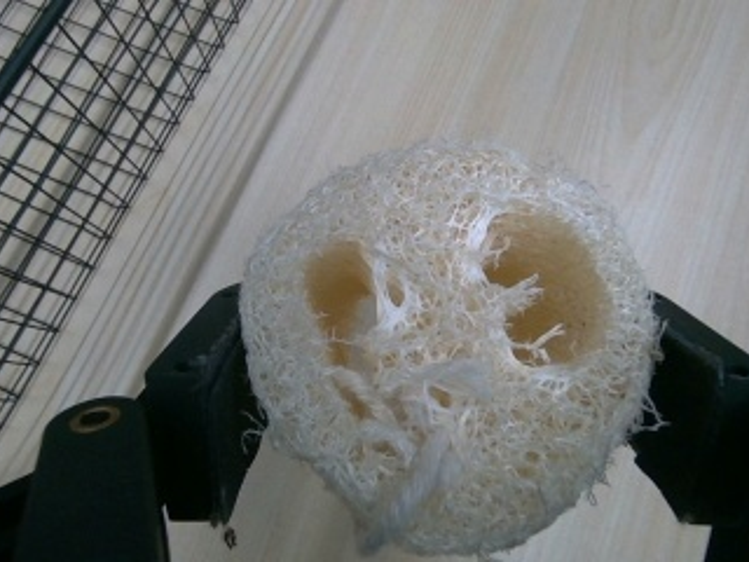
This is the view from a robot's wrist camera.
Give me the range from the camera to the loofah at (443,352).
Answer: about 60 mm
Can I get the width of the loofah at (443,352)?
Answer: about 50 mm
